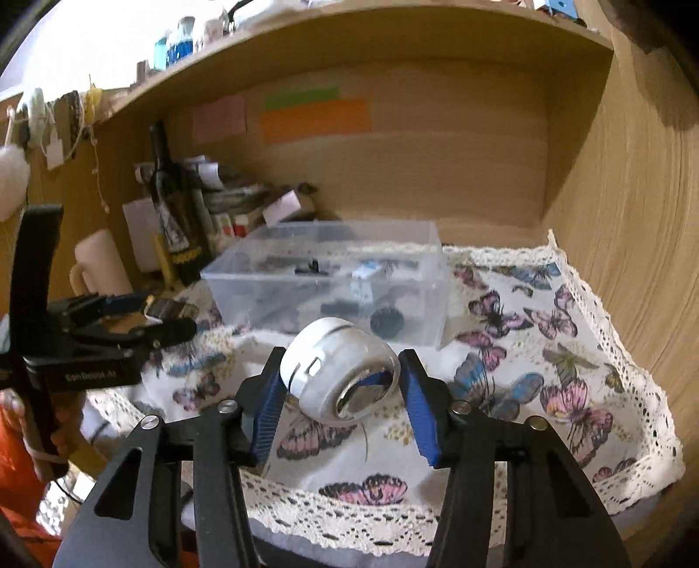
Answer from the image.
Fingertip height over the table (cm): 8.8
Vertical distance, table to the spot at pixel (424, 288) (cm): 6.7
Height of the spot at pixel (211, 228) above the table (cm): 7.3
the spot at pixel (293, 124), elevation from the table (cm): 22.2
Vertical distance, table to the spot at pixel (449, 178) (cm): 11.0
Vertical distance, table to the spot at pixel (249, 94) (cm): 30.4
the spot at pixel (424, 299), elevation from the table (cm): 5.6
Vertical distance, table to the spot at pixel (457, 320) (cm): 0.0
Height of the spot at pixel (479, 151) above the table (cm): 16.2
